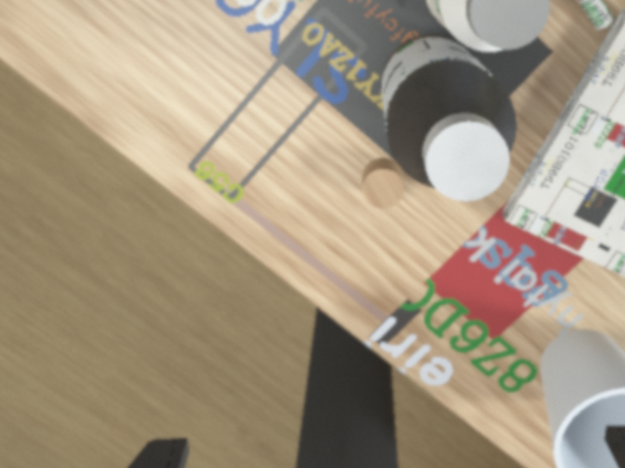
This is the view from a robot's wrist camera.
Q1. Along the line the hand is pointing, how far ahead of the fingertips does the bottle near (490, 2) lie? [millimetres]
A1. 143

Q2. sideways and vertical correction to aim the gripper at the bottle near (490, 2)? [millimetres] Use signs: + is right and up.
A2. 45, 74

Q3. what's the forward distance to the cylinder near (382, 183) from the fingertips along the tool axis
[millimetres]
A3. 239

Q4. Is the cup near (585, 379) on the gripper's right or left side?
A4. right

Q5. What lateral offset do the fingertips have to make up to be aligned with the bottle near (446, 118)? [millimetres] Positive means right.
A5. 28

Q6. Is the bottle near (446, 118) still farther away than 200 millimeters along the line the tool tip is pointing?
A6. No.

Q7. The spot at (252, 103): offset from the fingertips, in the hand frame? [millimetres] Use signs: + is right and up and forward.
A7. -63, 3, 265

